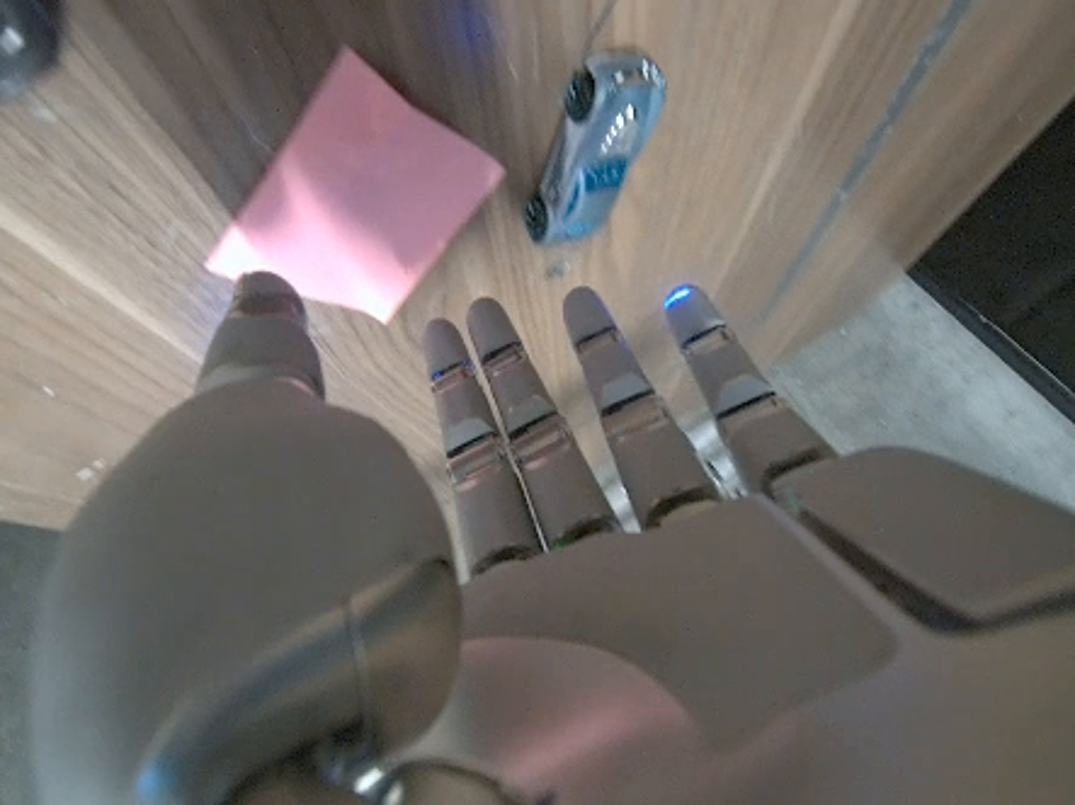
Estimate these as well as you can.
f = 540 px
the silver-blue toy car seen at 588,139 physical width	1.2 inches.
the sticky note seen at 357,195 depth (from camera)	6.9 inches.
the silver-blue toy car seen at 588,139 depth	7.2 inches.
